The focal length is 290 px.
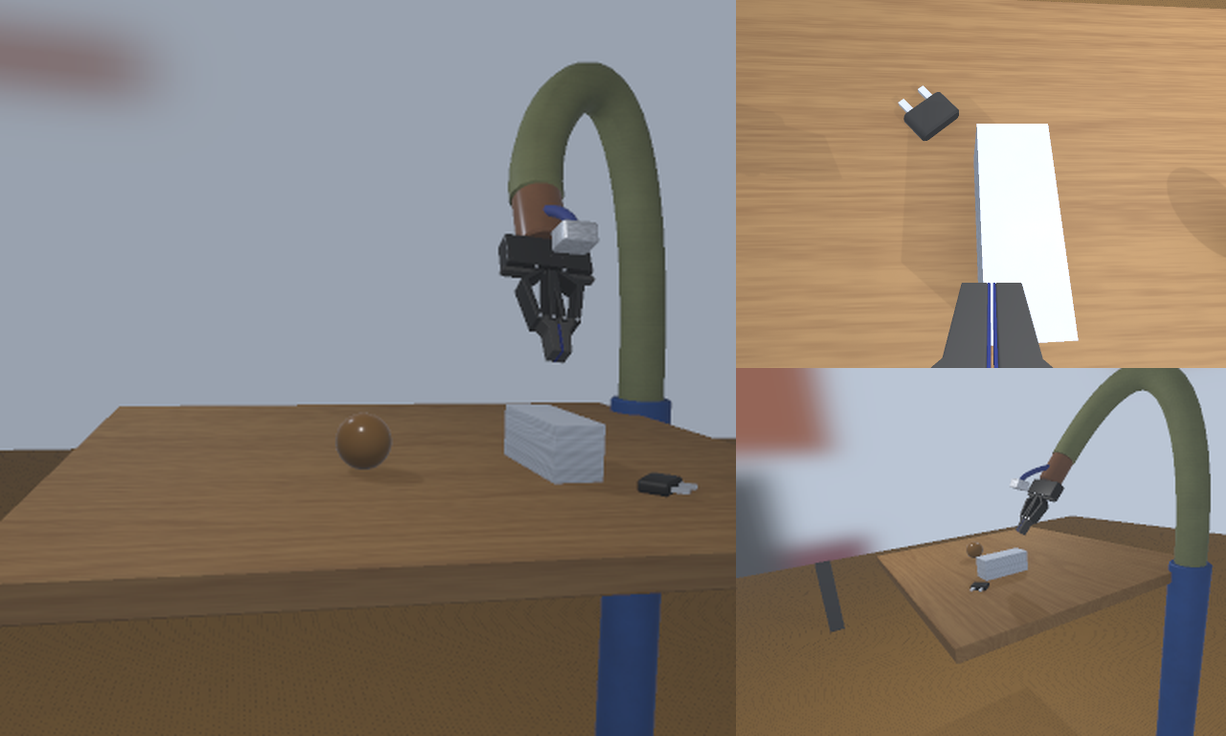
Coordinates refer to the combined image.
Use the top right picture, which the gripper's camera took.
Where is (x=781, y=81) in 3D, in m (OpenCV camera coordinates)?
(-0.185, -0.094, 0.265)

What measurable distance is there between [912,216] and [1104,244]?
0.156 m

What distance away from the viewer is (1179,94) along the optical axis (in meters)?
0.289

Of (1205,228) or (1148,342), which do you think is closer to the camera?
(1148,342)

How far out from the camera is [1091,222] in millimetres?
237

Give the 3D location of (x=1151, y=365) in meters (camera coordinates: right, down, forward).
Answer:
(0.121, 0.128, 0.203)

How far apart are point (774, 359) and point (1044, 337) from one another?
17.8 centimetres

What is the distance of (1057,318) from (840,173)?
195 millimetres

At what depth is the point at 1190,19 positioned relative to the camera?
0.329m

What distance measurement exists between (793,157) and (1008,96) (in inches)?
7.75

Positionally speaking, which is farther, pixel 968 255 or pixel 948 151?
pixel 948 151

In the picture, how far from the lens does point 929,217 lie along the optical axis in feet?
0.754

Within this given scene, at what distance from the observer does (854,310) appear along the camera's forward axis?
0.203 m

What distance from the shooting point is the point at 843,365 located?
19.1 cm

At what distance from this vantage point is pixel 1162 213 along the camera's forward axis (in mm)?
244

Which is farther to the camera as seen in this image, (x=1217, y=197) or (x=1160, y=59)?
(x=1160, y=59)

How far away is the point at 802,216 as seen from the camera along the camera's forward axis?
224mm

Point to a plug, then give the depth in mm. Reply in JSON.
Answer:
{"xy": [929, 114], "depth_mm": 248}

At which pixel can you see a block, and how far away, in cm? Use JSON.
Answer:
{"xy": [1022, 224], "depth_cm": 17.5}
